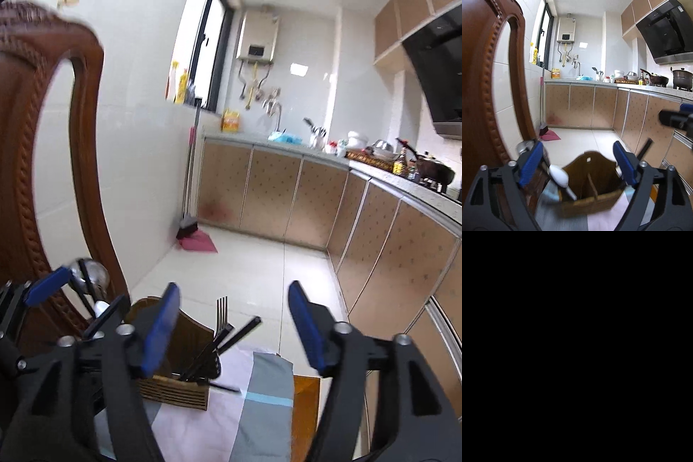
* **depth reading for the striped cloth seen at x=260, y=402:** 28 cm
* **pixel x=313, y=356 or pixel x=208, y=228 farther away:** pixel x=208, y=228
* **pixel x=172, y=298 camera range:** 11 cm
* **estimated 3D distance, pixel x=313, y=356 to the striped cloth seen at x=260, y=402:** 30 cm
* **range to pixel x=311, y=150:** 141 cm
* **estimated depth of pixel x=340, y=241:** 139 cm
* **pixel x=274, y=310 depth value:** 107 cm
